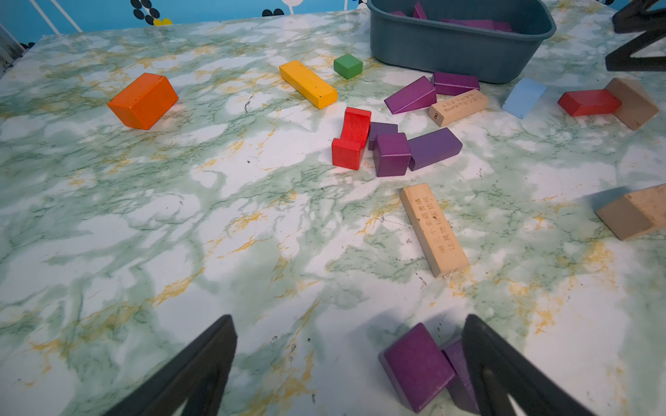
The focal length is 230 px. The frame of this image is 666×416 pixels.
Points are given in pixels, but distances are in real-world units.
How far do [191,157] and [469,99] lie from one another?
331 mm

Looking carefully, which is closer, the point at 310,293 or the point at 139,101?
the point at 310,293

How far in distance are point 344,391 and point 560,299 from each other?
0.174 meters

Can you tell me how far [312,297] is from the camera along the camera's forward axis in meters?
0.177

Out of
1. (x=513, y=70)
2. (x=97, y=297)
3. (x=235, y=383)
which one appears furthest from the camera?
(x=513, y=70)

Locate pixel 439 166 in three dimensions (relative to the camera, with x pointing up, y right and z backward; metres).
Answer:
(0.029, 0.102, -0.250)

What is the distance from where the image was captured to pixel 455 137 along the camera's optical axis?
253mm

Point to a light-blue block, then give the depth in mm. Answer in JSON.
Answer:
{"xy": [522, 97], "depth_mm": 284}

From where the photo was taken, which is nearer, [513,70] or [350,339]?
[350,339]

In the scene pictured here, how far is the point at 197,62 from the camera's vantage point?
0.348m

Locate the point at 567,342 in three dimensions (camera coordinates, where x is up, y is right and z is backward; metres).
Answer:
(-0.098, 0.156, -0.164)

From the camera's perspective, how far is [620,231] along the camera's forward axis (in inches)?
8.10

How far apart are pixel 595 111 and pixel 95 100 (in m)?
0.640

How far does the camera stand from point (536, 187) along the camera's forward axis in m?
0.238

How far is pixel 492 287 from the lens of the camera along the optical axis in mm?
183

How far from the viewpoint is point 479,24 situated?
35.9 centimetres

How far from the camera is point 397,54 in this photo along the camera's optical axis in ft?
1.103

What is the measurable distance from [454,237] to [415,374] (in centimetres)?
9.9
